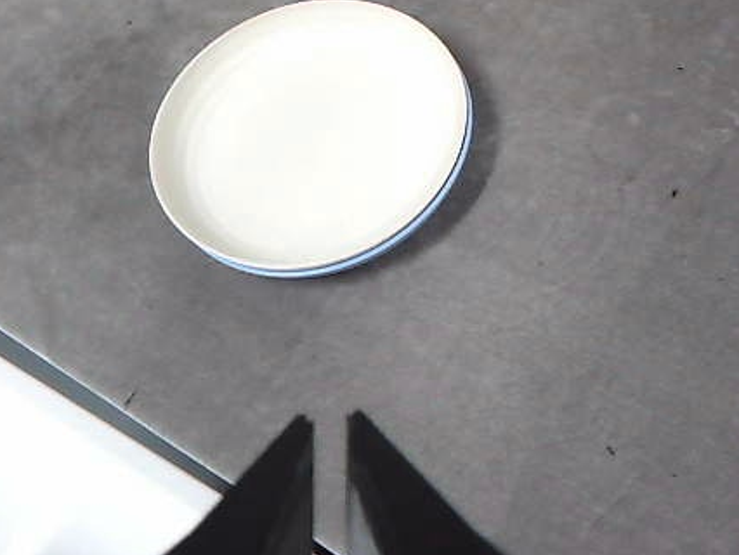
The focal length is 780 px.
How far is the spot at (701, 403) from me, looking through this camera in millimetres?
From the lens, the spot at (701, 403) is about 383 mm away.

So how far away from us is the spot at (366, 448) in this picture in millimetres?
The photo places the spot at (366, 448) at a depth of 109 mm.

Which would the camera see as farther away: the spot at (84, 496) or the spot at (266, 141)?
Between the spot at (84, 496) and the spot at (266, 141), the more distant from the lens is the spot at (266, 141).

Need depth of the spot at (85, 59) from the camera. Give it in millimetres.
Relative to the camera, the spot at (85, 59) sits at a depth of 607 mm.

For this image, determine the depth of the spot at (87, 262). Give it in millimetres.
Seen from the camera, the spot at (87, 262) lies at a depth of 514 mm.

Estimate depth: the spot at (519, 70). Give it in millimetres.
The estimated depth of the spot at (519, 70) from the camera is 499 mm.

